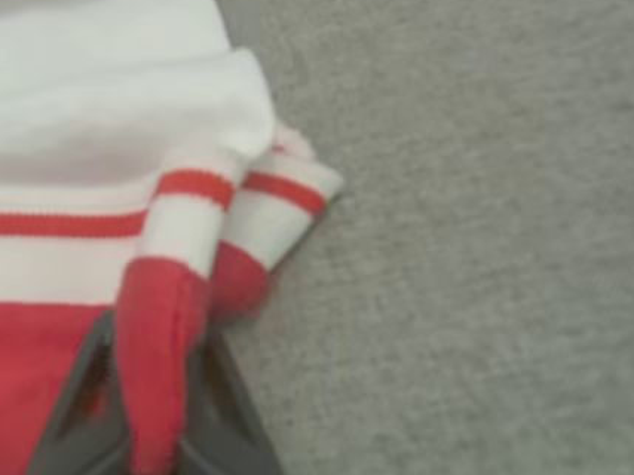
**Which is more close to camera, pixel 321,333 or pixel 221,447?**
Pixel 221,447.

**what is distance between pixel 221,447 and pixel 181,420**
Approximately 7 mm.

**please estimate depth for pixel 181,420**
Approximately 78 mm.

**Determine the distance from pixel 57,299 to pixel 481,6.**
Approximately 92 mm.

